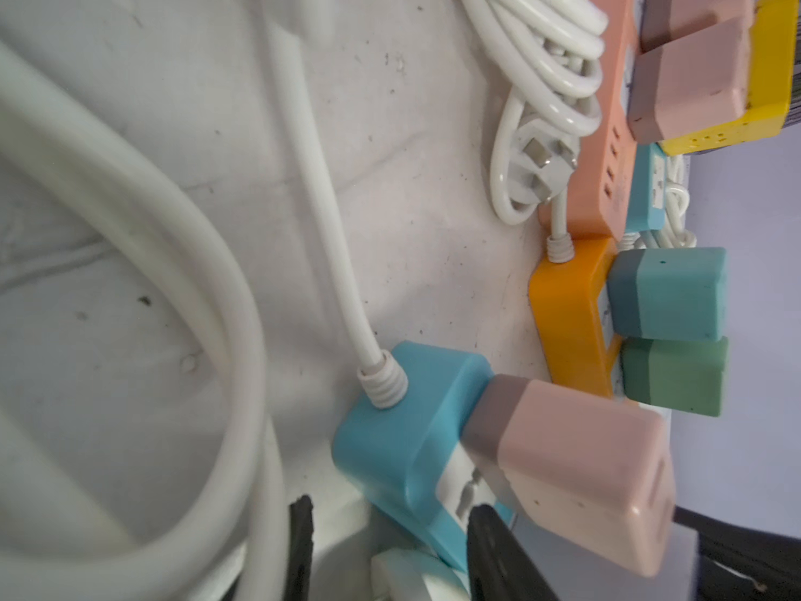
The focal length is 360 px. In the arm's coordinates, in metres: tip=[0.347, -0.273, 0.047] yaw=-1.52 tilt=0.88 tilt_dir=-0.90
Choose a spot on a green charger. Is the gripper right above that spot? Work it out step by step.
Green charger: at (675, 375)
Going straight down, the gripper lands at: (332, 487)
Gap right in the image: about 0.187 m
Gap up in the image: about 0.020 m
Image right, in the arm's axes = (cos(yaw), sin(yaw)) = (cos(-1.52), sin(-1.52)) = (0.051, -0.999)
Image up, in the arm's axes = (-sin(yaw), cos(yaw)) = (0.999, 0.051)
Move = gap right * image right + gap up * image up = 0.187 * (0.051, -0.999) + 0.020 * (0.999, 0.051) = (0.030, -0.186) m
Target = tip + move = (0.347, -0.273) + (0.030, -0.186) = (0.377, -0.459) m
Length of the move = sqrt(0.030^2 + (-0.186)^2) = 0.188 m
Lined up (within 0.02 m)? 0.188 >= 0.02, so no
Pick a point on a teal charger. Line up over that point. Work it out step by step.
Teal charger: at (670, 292)
Going straight down, the gripper lands at: (332, 487)
Gap right in the image: about 0.154 m
Gap up in the image: about 0.061 m
Image right, in the arm's axes = (cos(yaw), sin(yaw)) = (cos(-1.52), sin(-1.52)) = (0.051, -0.999)
Image up, in the arm's axes = (-sin(yaw), cos(yaw)) = (0.999, 0.051)
Move = gap right * image right + gap up * image up = 0.154 * (0.051, -0.999) + 0.061 * (0.999, 0.051) = (0.069, -0.151) m
Target = tip + move = (0.347, -0.273) + (0.069, -0.151) = (0.416, -0.424) m
Length of the move = sqrt(0.069^2 + (-0.151)^2) = 0.166 m
Already lined up (within 0.02 m)? 0.166 >= 0.02, so no
